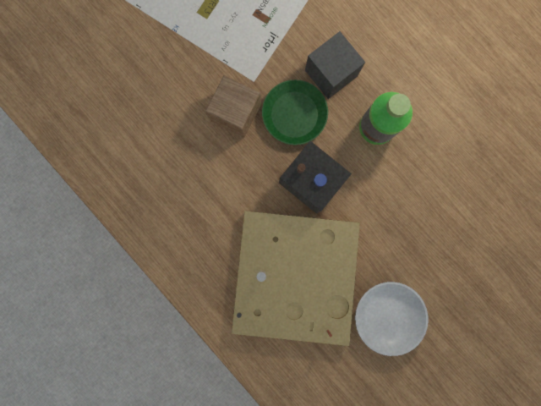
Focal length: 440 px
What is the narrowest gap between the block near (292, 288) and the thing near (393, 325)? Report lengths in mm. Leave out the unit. 5
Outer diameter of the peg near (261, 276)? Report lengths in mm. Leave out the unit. 14
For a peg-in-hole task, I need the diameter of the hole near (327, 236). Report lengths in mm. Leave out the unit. 24
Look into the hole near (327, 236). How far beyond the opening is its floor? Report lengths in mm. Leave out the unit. 6
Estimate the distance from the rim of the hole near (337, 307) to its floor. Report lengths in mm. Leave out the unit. 8
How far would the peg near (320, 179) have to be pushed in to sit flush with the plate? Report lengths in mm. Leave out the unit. 9
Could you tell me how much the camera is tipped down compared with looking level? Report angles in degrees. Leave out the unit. 86
